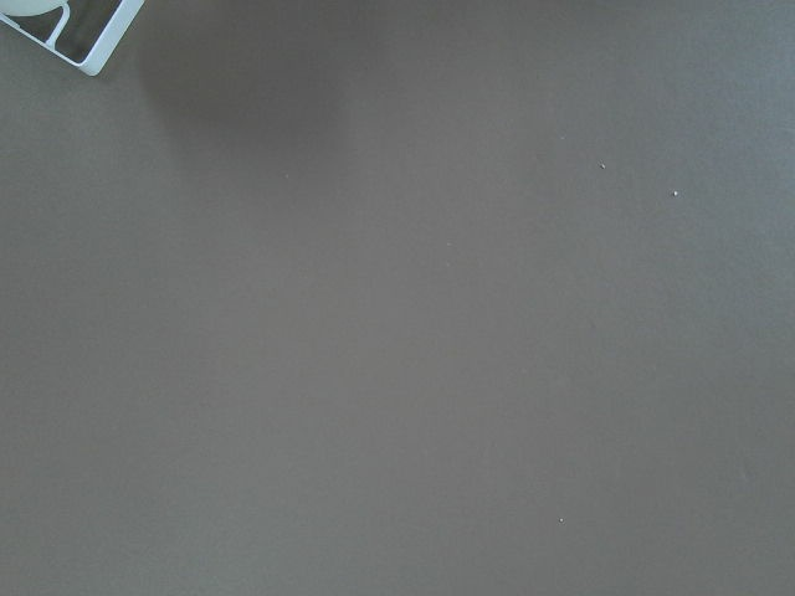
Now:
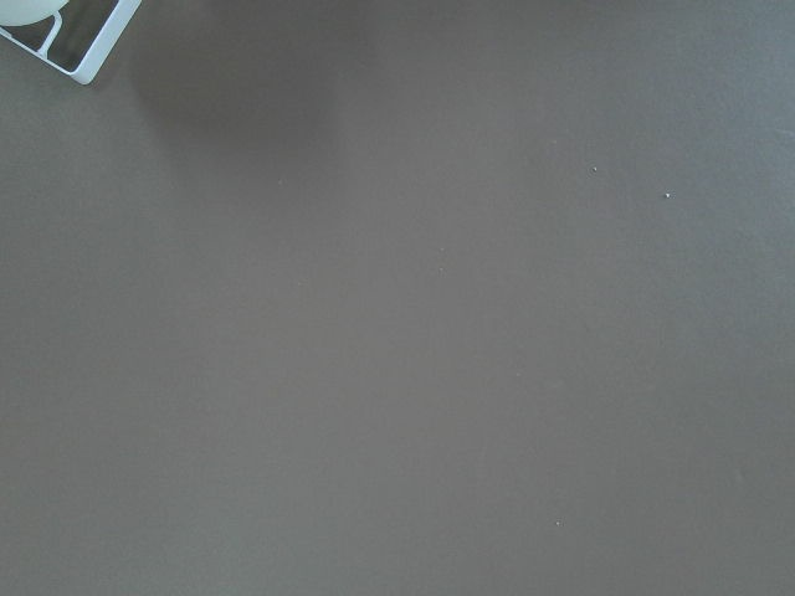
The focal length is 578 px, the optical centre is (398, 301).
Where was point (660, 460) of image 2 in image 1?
[664, 458]
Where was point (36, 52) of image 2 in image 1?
[44, 43]
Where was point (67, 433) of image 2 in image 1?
[72, 425]
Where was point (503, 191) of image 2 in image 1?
[511, 188]
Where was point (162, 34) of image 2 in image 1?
[170, 26]
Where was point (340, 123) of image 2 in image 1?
[348, 117]
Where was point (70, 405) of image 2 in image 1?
[74, 396]
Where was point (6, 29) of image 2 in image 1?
[14, 19]
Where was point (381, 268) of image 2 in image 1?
[388, 263]
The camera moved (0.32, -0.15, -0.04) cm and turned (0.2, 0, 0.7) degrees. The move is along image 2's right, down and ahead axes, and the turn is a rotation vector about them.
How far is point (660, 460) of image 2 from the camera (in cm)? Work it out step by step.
Same point in image 1: (664, 458)
Lens distortion: small
Corrected for the turn = (664, 458) rotated by (-0.2, 0, -0.7) degrees = (666, 457)
Shift in x = 666 - 660 = 6 px, too small to triangulate
Depth by eye ~ 31.5 cm
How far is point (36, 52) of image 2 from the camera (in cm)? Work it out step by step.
Same point in image 1: (44, 43)
Lens distortion: small
Corrected for the turn = (44, 43) rotated by (-0.2, 0, -0.7) degrees = (41, 50)
Shift in x = 41 - 36 = 5 px, too small to triangulate
Depth by eye ~ 33.7 cm
